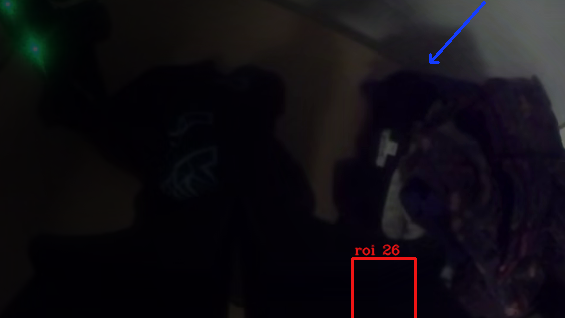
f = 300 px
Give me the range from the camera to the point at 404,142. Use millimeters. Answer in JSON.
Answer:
{"answer_mm": 327}
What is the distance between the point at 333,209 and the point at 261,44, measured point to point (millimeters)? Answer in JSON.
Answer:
{"answer_mm": 283}
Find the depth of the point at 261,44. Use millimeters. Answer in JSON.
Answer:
{"answer_mm": 460}
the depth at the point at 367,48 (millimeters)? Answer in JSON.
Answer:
{"answer_mm": 506}
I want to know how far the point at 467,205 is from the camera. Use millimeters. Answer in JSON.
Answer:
{"answer_mm": 222}
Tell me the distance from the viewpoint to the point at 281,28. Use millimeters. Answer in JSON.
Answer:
{"answer_mm": 479}
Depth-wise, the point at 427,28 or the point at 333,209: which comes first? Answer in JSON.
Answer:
{"answer": "point at 333,209"}
